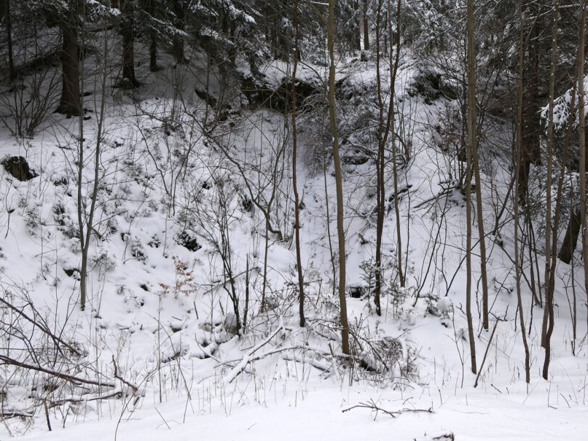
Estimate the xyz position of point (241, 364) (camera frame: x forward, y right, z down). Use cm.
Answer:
(488, -57, 158)

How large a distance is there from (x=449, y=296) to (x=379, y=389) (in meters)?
5.07

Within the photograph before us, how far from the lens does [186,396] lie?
4298 mm

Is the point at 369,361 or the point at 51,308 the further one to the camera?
the point at 51,308

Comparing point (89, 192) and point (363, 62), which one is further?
point (363, 62)

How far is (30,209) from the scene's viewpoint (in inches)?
346

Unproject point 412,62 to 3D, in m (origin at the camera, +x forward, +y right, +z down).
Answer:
(14.84, 3.89, -5.19)

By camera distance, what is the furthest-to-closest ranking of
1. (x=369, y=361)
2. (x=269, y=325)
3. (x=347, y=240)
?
(x=347, y=240)
(x=269, y=325)
(x=369, y=361)

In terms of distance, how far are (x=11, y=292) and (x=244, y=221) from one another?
526cm

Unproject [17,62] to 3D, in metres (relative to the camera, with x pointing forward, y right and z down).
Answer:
(13.78, -8.32, -4.75)

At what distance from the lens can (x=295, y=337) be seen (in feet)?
19.6

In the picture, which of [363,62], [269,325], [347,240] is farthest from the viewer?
[363,62]

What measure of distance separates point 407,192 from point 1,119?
10535mm

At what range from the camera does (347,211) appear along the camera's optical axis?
12462 mm

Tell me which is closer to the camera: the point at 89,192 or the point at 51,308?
the point at 51,308

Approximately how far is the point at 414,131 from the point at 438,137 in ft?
2.30

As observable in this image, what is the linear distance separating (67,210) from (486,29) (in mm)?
9201

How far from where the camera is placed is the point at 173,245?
9638 millimetres

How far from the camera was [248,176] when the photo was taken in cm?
1235

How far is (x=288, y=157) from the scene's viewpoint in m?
12.8

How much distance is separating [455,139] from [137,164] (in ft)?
26.4

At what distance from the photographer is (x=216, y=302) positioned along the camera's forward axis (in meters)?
8.32

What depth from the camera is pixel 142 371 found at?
5583 mm
